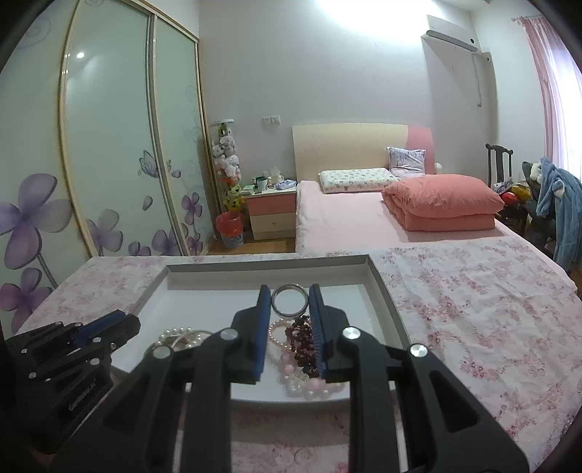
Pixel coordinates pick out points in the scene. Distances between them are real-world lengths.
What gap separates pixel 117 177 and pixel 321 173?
166.3 cm

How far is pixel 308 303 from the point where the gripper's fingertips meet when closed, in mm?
11

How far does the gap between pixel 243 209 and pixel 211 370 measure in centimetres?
217.5

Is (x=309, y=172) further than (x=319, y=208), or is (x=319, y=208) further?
(x=309, y=172)

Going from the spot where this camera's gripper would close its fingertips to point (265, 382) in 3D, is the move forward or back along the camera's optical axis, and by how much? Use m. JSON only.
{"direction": "forward", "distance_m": 0.054}

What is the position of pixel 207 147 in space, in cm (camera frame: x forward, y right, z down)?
(205.1, -84.1, -92.1)

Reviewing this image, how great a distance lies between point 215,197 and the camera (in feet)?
7.498

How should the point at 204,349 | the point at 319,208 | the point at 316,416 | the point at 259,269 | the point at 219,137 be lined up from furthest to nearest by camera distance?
the point at 219,137 → the point at 319,208 → the point at 259,269 → the point at 316,416 → the point at 204,349

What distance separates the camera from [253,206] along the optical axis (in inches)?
79.83

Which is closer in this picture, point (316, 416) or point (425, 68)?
point (316, 416)

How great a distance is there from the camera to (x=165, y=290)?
0.322 metres

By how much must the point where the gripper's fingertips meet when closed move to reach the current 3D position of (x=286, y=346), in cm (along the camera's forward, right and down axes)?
(8.0, -0.4, 7.4)

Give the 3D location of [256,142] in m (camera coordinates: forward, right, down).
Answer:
(2.094, -0.332, -0.956)

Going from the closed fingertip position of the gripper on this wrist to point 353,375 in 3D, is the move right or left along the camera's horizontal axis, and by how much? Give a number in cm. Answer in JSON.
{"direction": "right", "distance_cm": 2.1}

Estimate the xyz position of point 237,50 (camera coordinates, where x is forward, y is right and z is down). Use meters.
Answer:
(1.657, -0.545, -1.940)

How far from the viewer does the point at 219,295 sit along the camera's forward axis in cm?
31.0

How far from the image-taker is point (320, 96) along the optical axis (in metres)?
1.868

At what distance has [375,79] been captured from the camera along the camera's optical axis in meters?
1.730

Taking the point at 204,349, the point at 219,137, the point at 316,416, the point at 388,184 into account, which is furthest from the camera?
the point at 219,137

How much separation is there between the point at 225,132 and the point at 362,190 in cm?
135.7

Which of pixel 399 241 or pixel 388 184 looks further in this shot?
pixel 388 184

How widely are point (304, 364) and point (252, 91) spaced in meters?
2.338

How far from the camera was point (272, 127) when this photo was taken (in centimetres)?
202.9

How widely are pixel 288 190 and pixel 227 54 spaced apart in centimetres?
165.0

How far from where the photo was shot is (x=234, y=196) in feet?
6.879

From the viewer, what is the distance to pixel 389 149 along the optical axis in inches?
75.61

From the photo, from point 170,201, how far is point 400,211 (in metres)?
1.580
